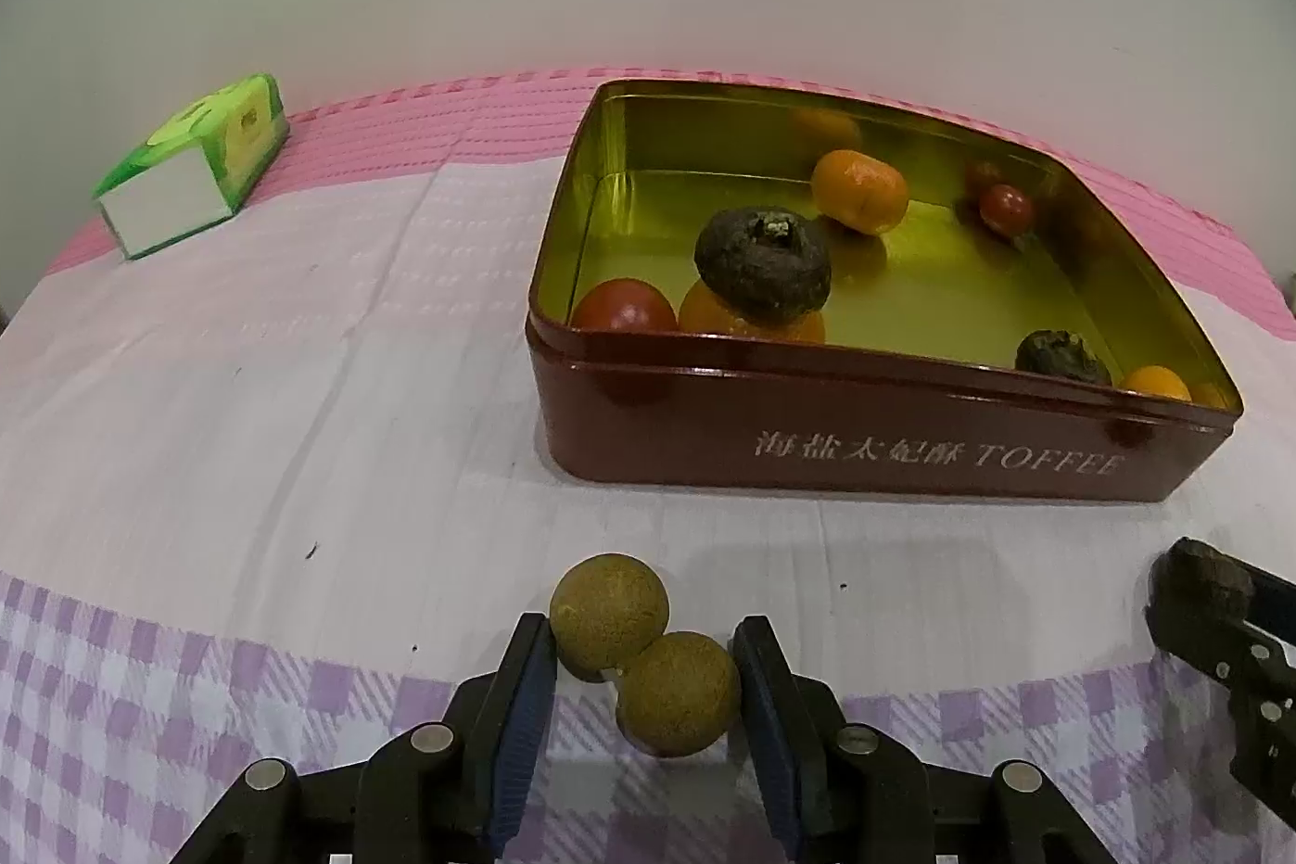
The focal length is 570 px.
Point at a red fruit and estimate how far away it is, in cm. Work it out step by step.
Pixel: (626, 304)
Edges: (579, 303), (670, 305)
Size in pixels = √((670 - 579)² + (305 - 303)²) = 91 px
True size ≈ 2.5 cm
Depth = focal length · true size / size in pixels = 570 · 2.5 / 91 = 15.7 cm
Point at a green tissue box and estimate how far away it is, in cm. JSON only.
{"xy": [198, 183], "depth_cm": 22.2}
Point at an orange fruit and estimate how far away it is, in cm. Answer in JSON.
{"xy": [857, 186], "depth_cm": 19.5}
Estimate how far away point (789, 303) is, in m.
0.13
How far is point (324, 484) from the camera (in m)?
0.15
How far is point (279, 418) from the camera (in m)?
0.16
